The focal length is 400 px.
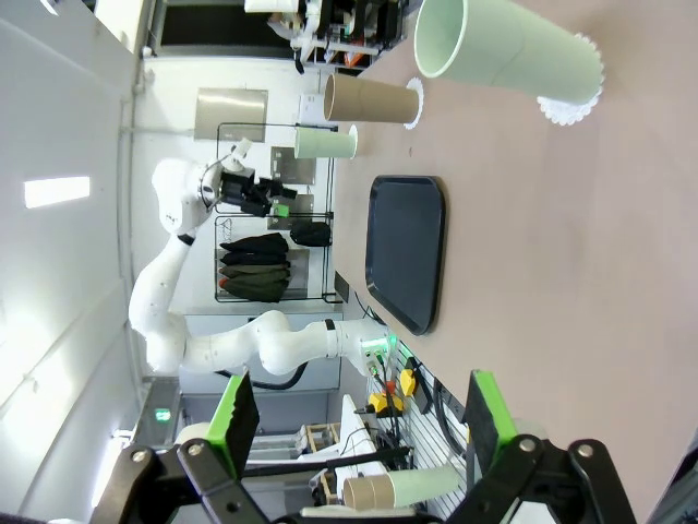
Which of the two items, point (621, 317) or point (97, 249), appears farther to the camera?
point (97, 249)

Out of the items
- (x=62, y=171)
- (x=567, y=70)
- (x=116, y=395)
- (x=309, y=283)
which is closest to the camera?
(x=567, y=70)

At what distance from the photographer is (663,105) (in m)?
0.216

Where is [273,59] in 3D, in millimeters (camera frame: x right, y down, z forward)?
(-916, -2511, 4127)

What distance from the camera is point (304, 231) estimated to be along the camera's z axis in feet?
14.086

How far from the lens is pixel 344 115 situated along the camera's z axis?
2.142ft

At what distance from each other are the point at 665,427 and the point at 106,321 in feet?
13.816

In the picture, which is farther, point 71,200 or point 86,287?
point 86,287

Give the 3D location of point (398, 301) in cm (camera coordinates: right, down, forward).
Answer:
(9.3, 5.7, 75.7)

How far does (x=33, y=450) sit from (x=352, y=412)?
2125mm

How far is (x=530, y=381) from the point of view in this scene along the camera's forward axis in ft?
1.286

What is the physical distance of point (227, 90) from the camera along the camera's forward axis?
4.086 metres

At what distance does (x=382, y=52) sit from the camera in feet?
9.640

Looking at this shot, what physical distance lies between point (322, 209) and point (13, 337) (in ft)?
11.485

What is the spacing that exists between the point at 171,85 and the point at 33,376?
11.552 feet

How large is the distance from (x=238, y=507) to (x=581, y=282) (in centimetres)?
34.6

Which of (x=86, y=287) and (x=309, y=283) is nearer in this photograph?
(x=86, y=287)

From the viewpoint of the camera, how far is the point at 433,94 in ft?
1.959

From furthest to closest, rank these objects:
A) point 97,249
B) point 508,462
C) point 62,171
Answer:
point 97,249, point 62,171, point 508,462

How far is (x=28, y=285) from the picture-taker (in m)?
1.963

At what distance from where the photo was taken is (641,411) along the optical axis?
0.246 m

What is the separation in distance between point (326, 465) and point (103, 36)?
385.9 centimetres

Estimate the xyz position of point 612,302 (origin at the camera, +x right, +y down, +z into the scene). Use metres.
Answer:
(0.226, 0.027, 0.288)
